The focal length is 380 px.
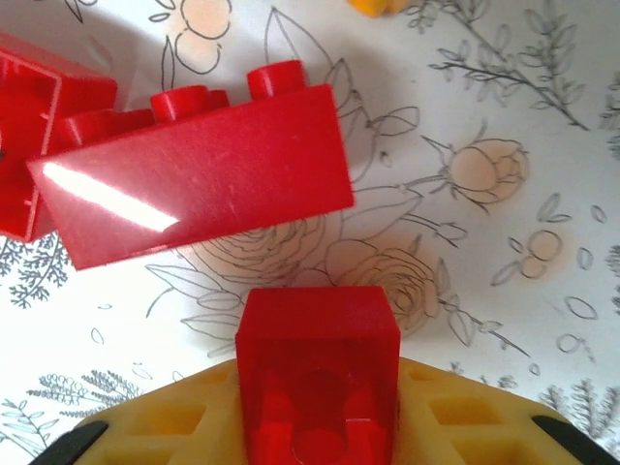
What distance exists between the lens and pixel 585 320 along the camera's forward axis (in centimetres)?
10.4

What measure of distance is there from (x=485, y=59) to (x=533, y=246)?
48mm

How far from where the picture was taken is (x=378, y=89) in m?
0.084

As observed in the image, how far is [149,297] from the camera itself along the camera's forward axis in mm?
99

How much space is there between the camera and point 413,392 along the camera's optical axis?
0.237 ft

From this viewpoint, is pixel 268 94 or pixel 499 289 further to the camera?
pixel 499 289

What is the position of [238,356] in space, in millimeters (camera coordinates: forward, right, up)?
(74, -15, -24)

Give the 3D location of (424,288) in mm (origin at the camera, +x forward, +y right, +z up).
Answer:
(100, 30, -15)

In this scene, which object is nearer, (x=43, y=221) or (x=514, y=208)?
(x=43, y=221)

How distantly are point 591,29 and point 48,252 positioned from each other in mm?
137

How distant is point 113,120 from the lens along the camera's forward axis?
62 mm

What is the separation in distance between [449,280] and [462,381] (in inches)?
1.16

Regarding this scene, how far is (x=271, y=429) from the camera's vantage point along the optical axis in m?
0.076

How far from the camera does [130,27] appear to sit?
0.259 feet

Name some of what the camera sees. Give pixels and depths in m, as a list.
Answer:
- small red lego (318,334): 0.074 m

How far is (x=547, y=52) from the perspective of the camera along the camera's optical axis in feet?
0.271

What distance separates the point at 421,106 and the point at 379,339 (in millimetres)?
52

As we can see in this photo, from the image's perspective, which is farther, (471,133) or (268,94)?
(471,133)
